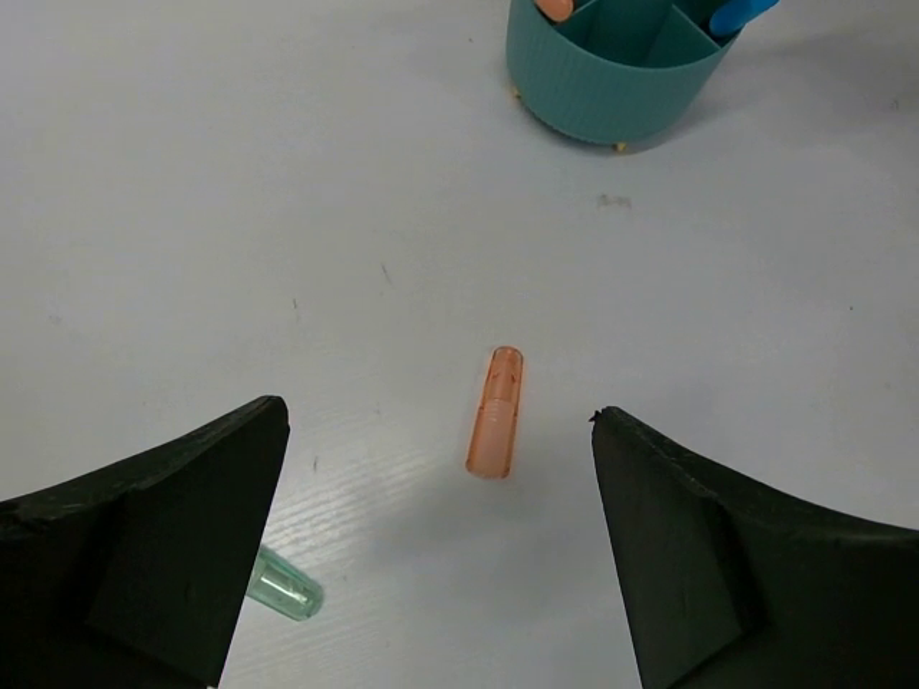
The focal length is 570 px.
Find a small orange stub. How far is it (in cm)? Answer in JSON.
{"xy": [490, 458], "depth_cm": 34.7}
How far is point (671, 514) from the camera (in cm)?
9.4
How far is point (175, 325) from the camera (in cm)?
36.6
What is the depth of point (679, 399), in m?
0.376
